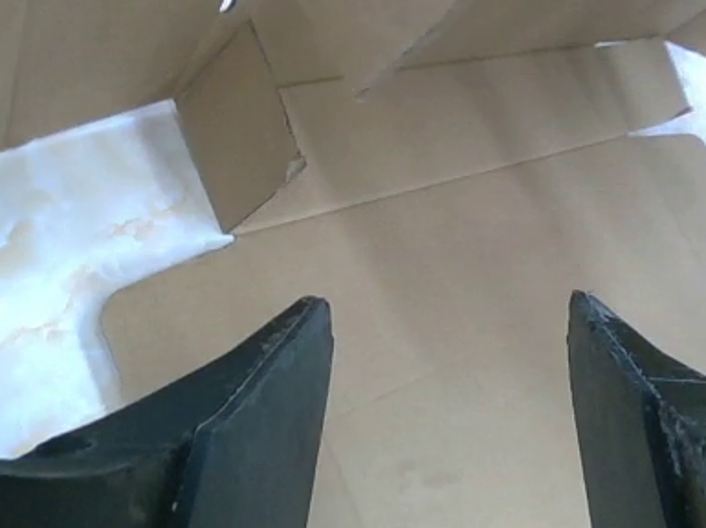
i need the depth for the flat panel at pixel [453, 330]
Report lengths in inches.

11.8 inches

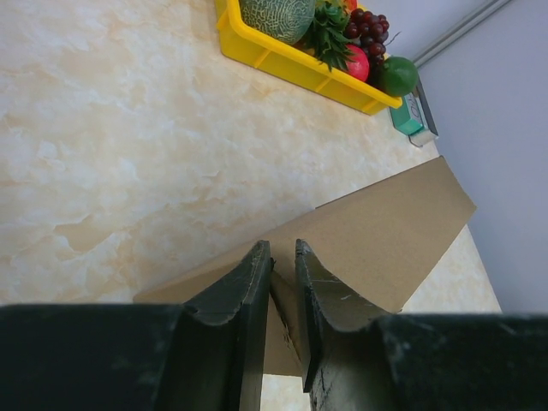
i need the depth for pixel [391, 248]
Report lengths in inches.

8.1 inches

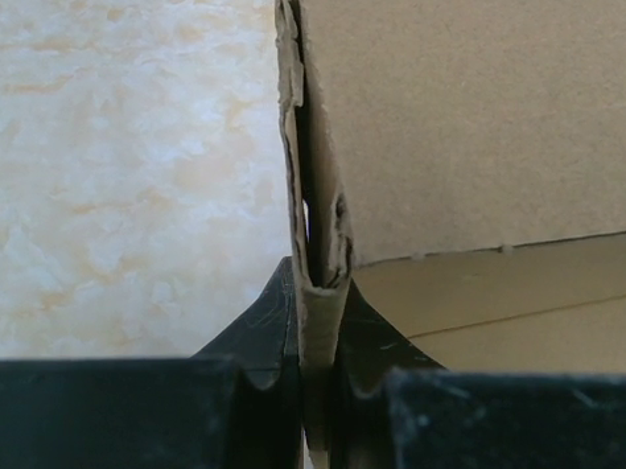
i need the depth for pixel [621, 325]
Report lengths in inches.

9.2 inches

